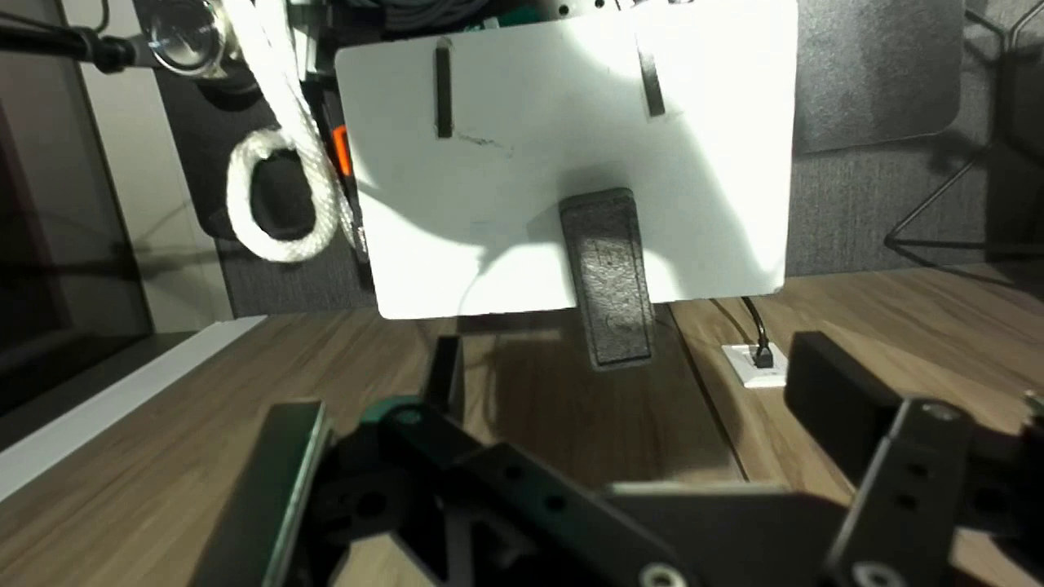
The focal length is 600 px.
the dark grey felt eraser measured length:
12.3 centimetres
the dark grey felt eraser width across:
4.8 centimetres
